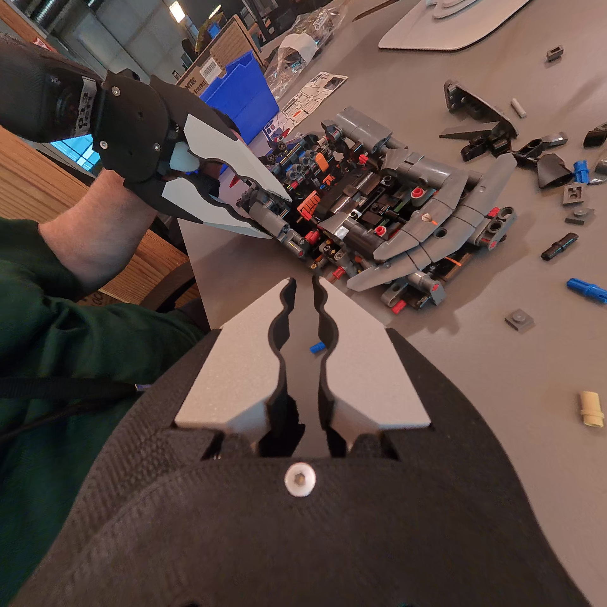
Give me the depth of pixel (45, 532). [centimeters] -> 14.9 cm
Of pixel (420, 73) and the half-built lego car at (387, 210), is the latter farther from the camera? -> no
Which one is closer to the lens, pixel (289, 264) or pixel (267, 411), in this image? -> pixel (267, 411)
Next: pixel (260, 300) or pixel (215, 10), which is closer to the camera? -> pixel (260, 300)
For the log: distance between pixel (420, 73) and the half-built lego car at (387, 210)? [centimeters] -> 25.9 cm
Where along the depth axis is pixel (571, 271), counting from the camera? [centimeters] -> 12.4 cm
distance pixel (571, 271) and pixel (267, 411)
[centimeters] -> 15.8 cm
